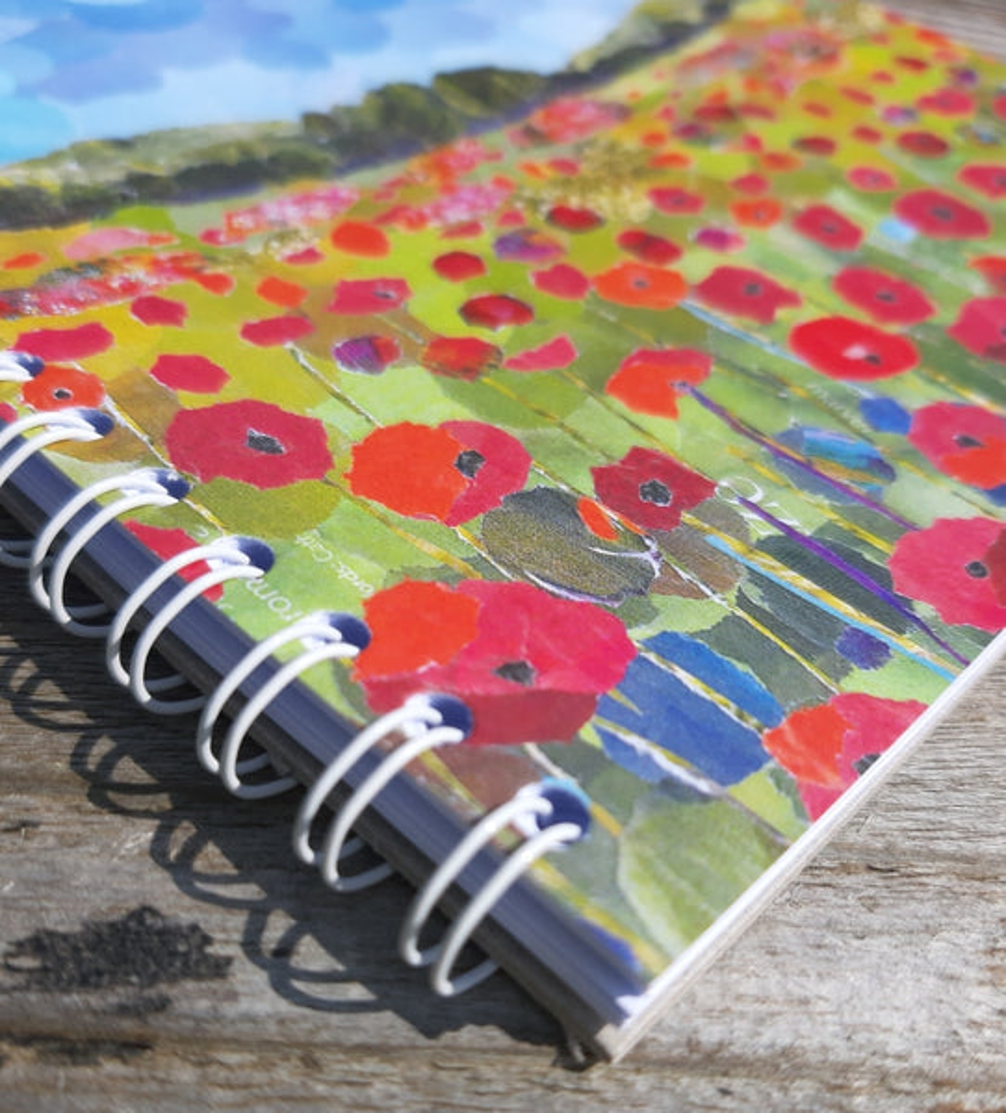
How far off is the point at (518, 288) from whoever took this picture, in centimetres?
It's 16.0cm away.
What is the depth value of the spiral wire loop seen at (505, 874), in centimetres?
Depth: 10.8cm.
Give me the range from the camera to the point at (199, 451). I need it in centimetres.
Depth: 13.3cm.
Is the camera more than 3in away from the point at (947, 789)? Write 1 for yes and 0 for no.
1
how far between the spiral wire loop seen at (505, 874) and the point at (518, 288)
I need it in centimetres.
Just about 6.7cm.
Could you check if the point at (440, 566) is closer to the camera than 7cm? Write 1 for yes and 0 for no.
0
